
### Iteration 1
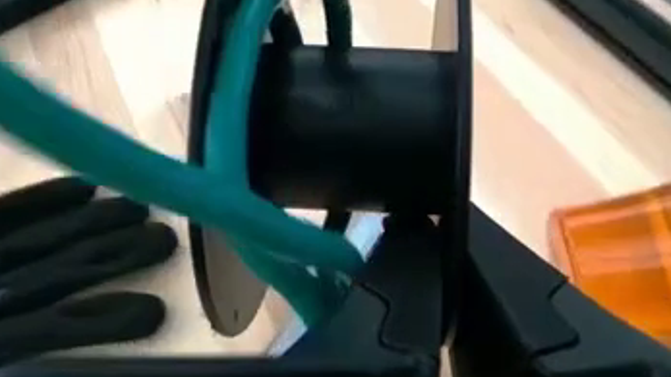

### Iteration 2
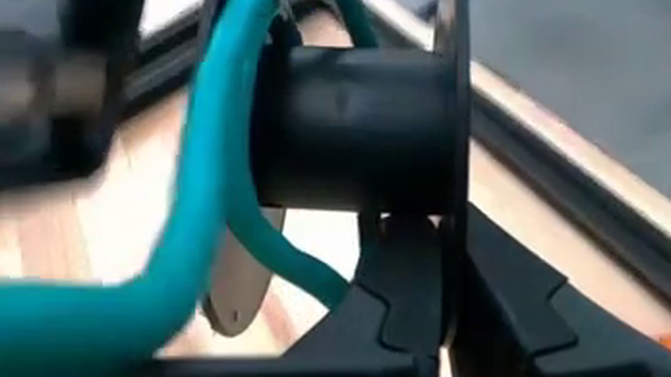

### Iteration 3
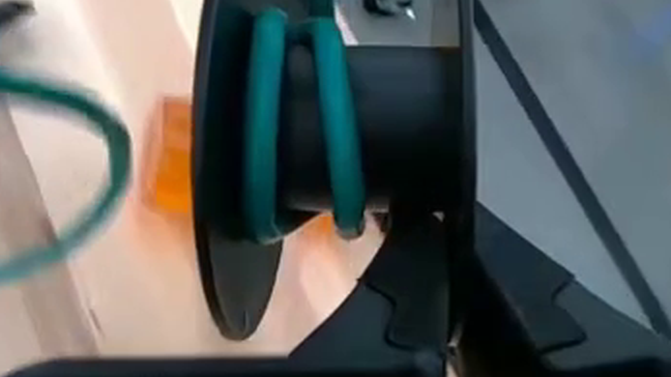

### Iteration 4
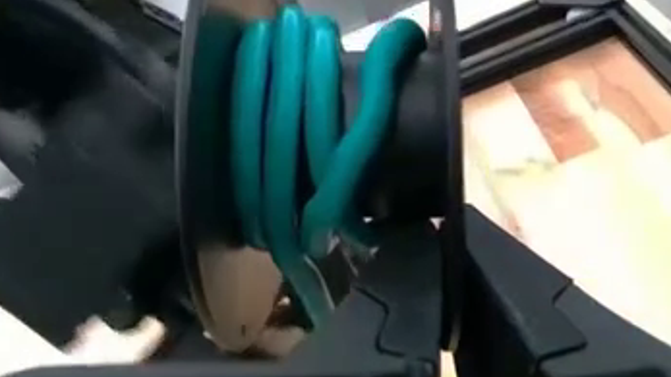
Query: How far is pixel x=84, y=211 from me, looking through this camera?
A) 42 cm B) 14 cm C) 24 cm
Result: B
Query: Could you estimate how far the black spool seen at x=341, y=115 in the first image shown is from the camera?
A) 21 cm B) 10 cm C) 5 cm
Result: B
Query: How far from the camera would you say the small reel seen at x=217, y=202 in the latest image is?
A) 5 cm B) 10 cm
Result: B
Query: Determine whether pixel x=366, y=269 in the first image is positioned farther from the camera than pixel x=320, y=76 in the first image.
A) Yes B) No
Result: B
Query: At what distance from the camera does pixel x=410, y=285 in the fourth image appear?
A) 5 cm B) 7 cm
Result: B
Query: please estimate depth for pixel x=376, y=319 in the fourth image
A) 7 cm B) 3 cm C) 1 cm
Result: A
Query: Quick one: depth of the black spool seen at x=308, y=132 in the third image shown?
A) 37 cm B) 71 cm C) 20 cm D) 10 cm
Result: D
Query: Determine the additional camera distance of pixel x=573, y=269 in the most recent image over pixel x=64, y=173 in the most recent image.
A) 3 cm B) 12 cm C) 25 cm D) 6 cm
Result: C
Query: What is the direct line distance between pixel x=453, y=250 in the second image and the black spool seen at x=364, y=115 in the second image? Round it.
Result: 3 cm
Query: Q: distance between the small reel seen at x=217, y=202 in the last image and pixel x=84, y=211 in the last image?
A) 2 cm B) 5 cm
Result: B
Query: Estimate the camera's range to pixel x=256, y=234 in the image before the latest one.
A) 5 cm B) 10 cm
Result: B
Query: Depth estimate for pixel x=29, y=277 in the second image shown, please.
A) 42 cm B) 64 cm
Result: A
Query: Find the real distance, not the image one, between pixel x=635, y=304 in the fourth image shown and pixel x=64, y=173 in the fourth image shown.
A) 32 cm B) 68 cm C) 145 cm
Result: A
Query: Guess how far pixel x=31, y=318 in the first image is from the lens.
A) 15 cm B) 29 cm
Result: B
